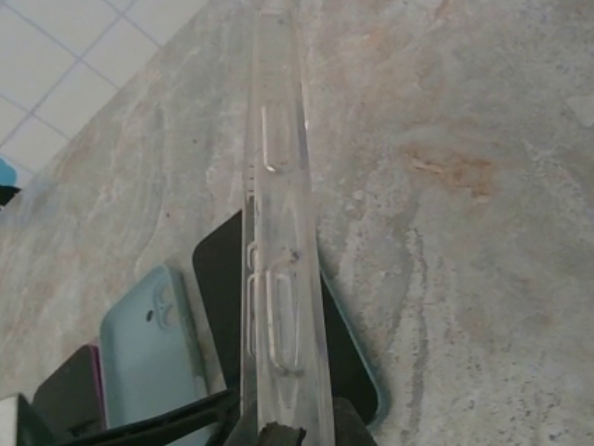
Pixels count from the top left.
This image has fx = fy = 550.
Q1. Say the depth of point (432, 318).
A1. 234 millimetres

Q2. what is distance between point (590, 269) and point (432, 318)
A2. 64 millimetres

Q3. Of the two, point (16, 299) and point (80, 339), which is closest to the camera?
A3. point (80, 339)

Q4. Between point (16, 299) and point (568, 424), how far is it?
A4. 446 millimetres

